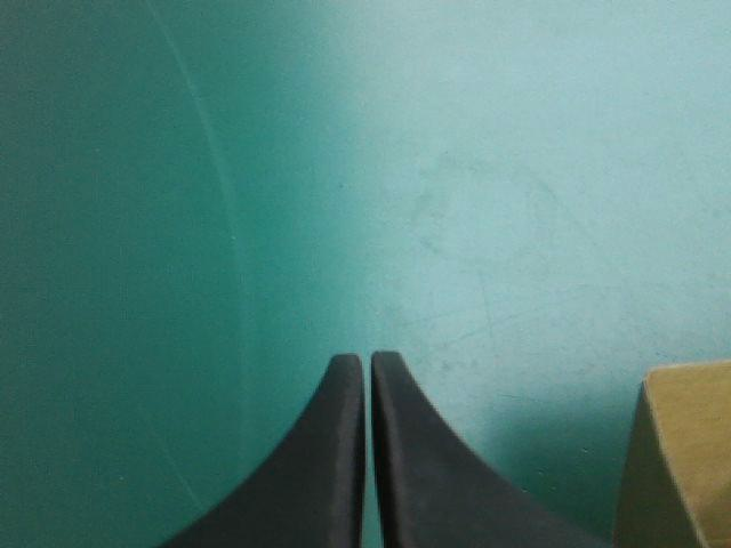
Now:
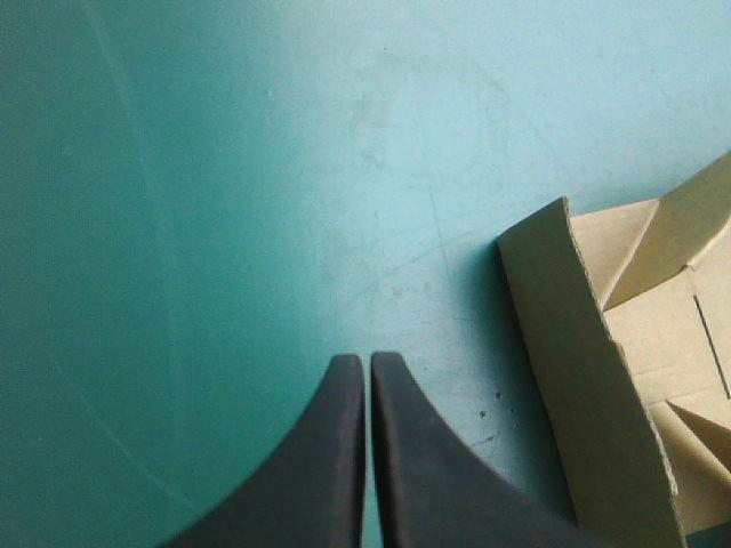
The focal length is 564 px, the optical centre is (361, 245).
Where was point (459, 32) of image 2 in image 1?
[512, 140]
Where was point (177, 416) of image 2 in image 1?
[242, 466]
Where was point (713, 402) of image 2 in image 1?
out of view
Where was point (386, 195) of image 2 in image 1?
[441, 278]
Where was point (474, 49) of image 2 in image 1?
[525, 155]
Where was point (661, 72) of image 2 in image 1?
[701, 181]
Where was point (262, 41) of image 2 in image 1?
[340, 143]
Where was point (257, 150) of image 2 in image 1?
[330, 233]
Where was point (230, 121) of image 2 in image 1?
[309, 208]
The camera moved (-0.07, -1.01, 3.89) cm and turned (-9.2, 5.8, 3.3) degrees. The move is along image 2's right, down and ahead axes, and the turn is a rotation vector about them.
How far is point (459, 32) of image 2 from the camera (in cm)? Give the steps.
Match in image 1: (512, 140)
Lens distortion: small
With the camera's turn undone = (512, 140) rotated by (9.2, -5.8, -3.3) degrees = (448, 39)
Parallax in x = 448 − 459 = -11 px
Pixels from centre = 448 − 361 = 87 px
Depth = (focal length × move right − pixels from centre × move ahead) ÷ parallax = (564 × (-0.07) − 87 × 3.89) ÷ (-11) = (-39.48 − 338.43) ÷ (-11) = -377.91 ÷ (-11) = 34.4 cm
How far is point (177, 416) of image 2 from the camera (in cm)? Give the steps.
Match in image 1: (242, 466)
Lens distortion: small
With the camera's turn undone = (242, 466) rotated by (9.2, -5.8, -3.3) degrees = (198, 379)
Parallax in y = 379 − 416 = -37 px
Pixels from centre = 379 − 245 = 134 px
Depth = (focal length × move down − pixels from centre × move ahead) ÷ parallax = (564 × (-1.01) − 134 × 3.89) ÷ (-37) = (-569.64 − 521.26) ÷ (-37) = -1090.9 ÷ (-37) = 29.5 cm
